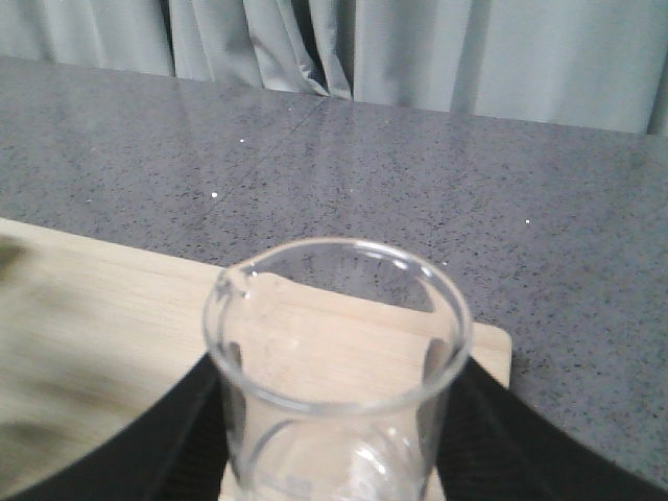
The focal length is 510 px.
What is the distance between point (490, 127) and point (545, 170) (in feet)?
0.303

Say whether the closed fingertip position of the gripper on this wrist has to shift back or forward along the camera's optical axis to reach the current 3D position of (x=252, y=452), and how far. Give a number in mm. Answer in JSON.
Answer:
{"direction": "back", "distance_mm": 26}

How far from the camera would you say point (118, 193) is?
39.8 centimetres

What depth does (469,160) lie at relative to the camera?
17.52 inches

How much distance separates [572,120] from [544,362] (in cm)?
32.6

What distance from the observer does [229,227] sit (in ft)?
1.181

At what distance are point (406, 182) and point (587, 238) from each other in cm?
13.8

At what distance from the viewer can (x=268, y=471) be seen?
3.68 inches

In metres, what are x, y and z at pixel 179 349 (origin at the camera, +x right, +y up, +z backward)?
(-0.075, -0.052, -0.243)

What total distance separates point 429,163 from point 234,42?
284mm

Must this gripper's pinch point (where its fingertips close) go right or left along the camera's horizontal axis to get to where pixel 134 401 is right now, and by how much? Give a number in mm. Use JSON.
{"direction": "left", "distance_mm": 87}

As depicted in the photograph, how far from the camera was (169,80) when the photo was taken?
61.6cm

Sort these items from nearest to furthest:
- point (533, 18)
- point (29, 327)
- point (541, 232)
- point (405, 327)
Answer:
point (405, 327), point (29, 327), point (541, 232), point (533, 18)

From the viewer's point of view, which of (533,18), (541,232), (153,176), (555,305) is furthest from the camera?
(533,18)

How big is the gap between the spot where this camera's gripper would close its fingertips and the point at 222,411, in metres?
0.031

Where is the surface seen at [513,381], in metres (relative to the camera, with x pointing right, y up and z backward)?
(0.085, -0.069, -0.249)

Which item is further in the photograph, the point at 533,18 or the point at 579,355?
the point at 533,18

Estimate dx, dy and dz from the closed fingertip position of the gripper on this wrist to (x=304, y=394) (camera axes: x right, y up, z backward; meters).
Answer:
(-0.009, -0.005, -0.004)

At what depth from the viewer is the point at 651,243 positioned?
0.342 meters

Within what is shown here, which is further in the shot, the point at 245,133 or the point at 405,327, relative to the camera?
the point at 245,133

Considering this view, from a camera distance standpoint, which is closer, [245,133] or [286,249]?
[286,249]

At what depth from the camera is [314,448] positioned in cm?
8.7

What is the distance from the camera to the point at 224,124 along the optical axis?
0.507 metres

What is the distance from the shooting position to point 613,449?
0.219 metres

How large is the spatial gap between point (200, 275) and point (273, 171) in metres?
0.162

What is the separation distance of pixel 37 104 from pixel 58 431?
1.507 ft

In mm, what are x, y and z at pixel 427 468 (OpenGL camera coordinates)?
(19, -49, -110)
